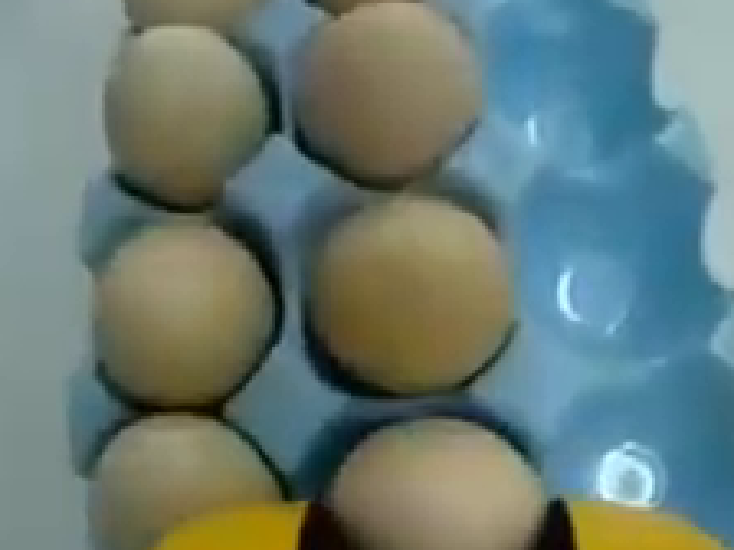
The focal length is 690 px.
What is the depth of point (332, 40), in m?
0.143
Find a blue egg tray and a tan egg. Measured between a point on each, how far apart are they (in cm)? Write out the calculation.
Blue egg tray: at (630, 371), depth ~ 13.4 cm
Tan egg: at (411, 276), depth ~ 11.7 cm
Difference across the image ~ 5.0 cm
Depth difference = 13.4 - 11.7 = 1.7 cm
Total distance = sqrt(difference across the image**2 + depth difference**2) = sqrt(5.0**2 + 1.7**2) = 5.3 cm
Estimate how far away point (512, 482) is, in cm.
10.7
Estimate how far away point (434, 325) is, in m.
0.117
